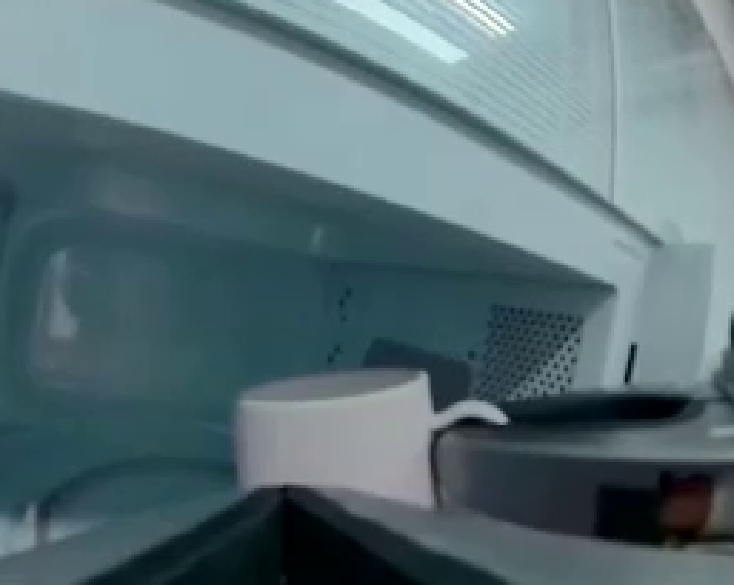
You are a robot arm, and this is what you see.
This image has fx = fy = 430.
### Compute the depth of the point at (546, 512) in camera coordinates.
About 11.9 centimetres

### Can you tell if the point at (578, 438) is closer to the camera than the point at (569, 164)?
Yes

### Tell me the distance from the viewpoint to the point at (575, 452).
About 11.8 centimetres

### Let me know the depth of the point at (529, 463).
About 12.5 centimetres

### the depth at the point at (609, 115)?
About 104.8 centimetres

### quick q: the point at (578, 489) under 6.9 centimetres from the cam?
No

